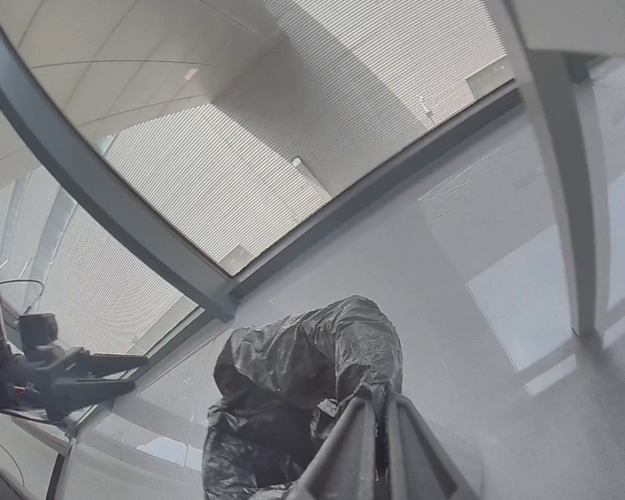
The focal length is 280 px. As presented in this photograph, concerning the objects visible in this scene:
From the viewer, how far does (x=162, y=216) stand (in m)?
0.944

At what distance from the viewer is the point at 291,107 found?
0.751 meters

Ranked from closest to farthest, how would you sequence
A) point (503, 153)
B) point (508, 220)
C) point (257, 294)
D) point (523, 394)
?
point (523, 394)
point (508, 220)
point (503, 153)
point (257, 294)

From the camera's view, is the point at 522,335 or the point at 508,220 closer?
the point at 522,335

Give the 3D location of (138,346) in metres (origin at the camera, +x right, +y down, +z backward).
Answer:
(-0.829, 0.438, -1.203)

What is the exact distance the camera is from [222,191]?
88.8cm

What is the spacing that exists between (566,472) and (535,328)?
0.182 m

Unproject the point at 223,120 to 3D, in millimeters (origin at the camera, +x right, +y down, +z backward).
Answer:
(-274, -374, -785)

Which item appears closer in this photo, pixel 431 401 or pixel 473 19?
pixel 431 401

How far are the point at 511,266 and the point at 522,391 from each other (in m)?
0.196

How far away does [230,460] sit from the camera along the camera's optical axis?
0.218 m

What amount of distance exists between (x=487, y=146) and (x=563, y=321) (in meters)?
0.511

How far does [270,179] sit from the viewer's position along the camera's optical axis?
33.80 inches

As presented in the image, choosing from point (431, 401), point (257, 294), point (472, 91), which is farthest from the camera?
point (257, 294)

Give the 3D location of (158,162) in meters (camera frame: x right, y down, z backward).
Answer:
(-0.511, -0.276, -0.859)

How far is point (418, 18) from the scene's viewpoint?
58.6cm

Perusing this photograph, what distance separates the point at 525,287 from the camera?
0.321 m

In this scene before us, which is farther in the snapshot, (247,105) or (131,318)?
(131,318)

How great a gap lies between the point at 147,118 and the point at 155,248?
0.405 meters

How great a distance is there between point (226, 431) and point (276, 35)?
2.805 feet

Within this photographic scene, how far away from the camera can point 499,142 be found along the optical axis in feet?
1.847

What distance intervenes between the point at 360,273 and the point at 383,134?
42.8 cm

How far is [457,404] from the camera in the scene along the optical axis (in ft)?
0.975
